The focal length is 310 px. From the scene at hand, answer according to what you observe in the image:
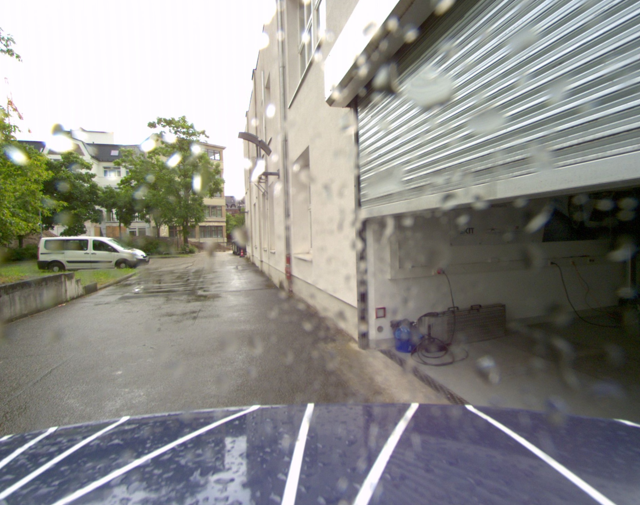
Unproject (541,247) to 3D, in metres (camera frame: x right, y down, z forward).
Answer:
(3.34, -0.07, 4.75)

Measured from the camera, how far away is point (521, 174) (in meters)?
1.73

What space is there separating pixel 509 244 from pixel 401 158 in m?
2.76

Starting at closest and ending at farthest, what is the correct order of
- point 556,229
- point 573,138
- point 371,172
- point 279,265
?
1. point 573,138
2. point 556,229
3. point 371,172
4. point 279,265

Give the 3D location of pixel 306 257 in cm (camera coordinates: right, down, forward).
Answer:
(-37, 13, 787)

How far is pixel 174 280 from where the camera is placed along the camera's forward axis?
12.9m

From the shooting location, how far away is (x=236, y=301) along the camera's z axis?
8.24 m

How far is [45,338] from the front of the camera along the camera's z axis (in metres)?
5.37

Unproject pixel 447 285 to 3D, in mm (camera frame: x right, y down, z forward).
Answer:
(1716, 444, 4238)

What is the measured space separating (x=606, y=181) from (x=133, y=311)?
28.2 ft

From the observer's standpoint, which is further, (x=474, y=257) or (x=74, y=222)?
(x=74, y=222)

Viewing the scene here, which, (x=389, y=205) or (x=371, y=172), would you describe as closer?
(x=389, y=205)

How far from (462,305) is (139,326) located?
584 centimetres

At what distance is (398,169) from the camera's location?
9.50ft

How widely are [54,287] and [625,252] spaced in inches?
461

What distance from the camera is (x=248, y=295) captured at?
901 centimetres

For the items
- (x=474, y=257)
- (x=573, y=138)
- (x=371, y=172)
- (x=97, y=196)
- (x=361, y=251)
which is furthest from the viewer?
(x=97, y=196)

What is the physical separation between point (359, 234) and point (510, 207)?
2.09 m

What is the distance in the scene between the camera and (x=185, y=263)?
20634 millimetres

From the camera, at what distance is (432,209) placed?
2.47 metres

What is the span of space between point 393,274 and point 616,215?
8.76ft

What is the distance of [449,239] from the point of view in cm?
423

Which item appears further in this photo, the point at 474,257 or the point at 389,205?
the point at 474,257
